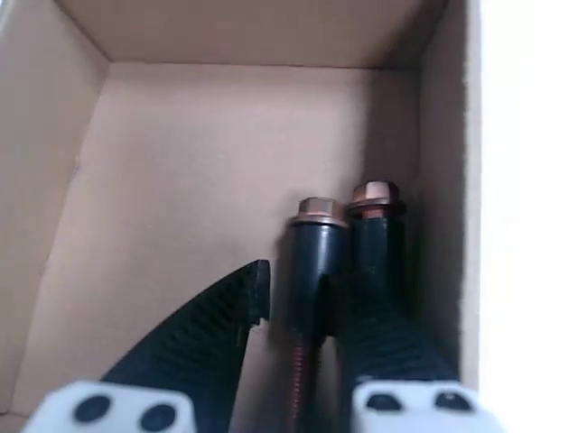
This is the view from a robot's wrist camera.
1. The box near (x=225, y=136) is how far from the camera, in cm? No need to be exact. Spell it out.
sixteen centimetres
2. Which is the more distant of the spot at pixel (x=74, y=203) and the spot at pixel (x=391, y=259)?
the spot at pixel (x=74, y=203)
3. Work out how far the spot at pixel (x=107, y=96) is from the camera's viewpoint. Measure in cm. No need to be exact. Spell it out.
eighteen centimetres
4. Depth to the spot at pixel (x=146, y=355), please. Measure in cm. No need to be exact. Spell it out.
nine centimetres
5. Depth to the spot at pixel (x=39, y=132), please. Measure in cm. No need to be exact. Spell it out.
sixteen centimetres
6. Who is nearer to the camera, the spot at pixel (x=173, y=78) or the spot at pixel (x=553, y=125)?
the spot at pixel (x=553, y=125)
